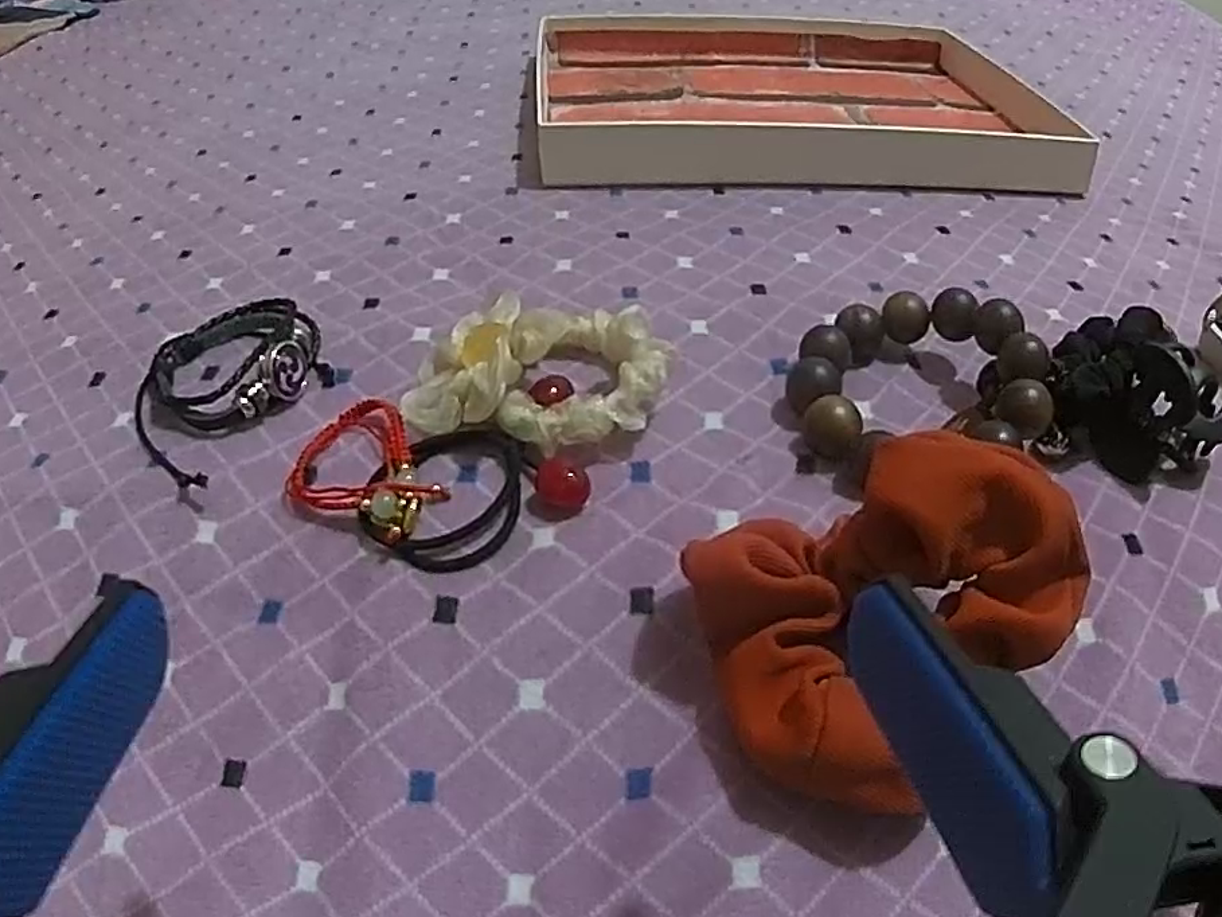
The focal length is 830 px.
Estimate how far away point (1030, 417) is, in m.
0.22
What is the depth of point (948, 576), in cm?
16.6
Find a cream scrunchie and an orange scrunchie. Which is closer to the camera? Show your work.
Cream scrunchie: at (473, 374), depth ≈ 26.3 cm
Orange scrunchie: at (952, 508), depth ≈ 16.2 cm
Comparison: 16.2 < 26.3
Closer: orange scrunchie
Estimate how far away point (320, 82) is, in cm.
63.7
